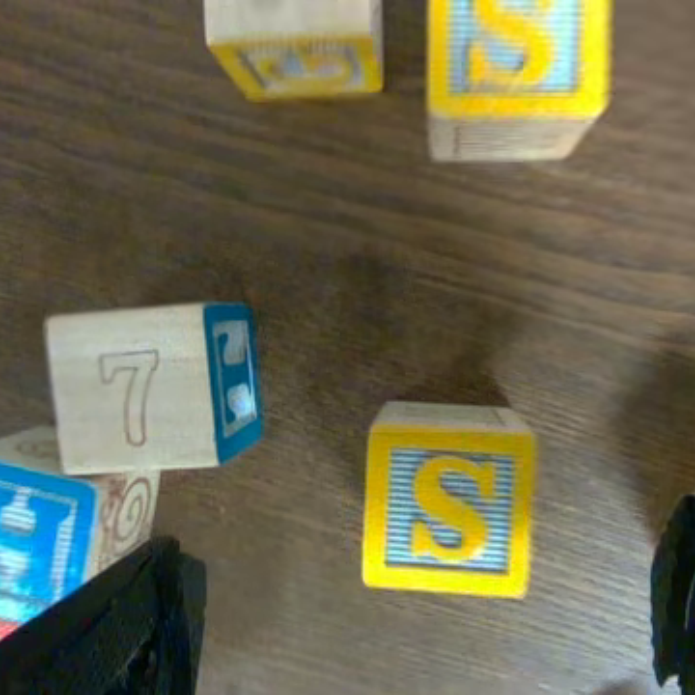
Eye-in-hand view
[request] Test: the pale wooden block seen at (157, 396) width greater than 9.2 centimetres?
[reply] no
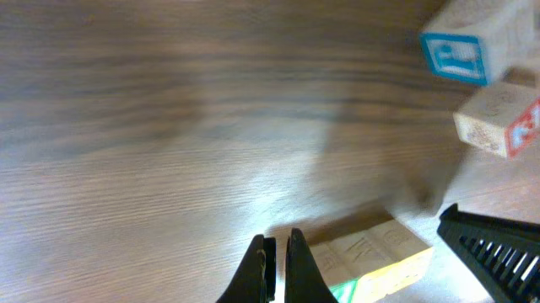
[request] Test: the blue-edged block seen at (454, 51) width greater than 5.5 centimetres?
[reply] no
